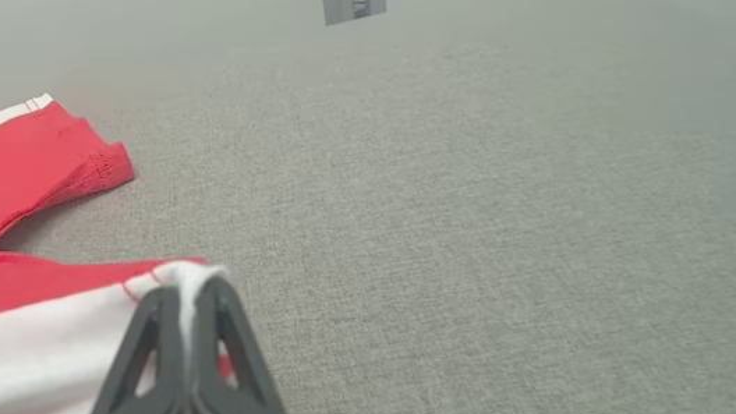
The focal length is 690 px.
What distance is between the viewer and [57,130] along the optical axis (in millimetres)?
348

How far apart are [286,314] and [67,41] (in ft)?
1.933

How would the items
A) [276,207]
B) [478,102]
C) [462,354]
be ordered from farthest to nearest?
[478,102]
[276,207]
[462,354]

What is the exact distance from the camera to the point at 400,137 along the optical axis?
0.325 meters

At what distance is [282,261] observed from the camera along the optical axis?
0.259 meters

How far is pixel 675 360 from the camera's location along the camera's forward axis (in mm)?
218

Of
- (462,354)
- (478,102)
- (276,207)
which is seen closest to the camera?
(462,354)

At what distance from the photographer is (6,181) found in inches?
12.00

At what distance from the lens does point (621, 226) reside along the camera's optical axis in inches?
10.46

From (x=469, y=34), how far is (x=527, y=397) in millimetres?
262

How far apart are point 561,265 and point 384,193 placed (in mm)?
72

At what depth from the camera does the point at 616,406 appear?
0.206 metres

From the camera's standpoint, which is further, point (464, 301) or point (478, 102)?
point (478, 102)

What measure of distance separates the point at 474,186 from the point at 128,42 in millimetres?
545

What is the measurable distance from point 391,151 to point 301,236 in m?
0.069

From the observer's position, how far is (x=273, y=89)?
1.277ft

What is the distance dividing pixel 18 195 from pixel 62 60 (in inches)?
18.54

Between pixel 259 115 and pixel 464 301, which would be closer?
pixel 464 301

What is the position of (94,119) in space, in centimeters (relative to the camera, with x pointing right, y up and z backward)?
(-15.8, 5.3, -38.2)

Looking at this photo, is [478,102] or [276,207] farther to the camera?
[478,102]

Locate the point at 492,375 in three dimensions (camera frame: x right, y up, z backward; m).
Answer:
(0.035, -0.050, -0.216)

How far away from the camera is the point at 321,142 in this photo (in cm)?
32.7

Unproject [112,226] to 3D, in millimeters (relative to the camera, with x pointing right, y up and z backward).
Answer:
(-109, -8, -284)
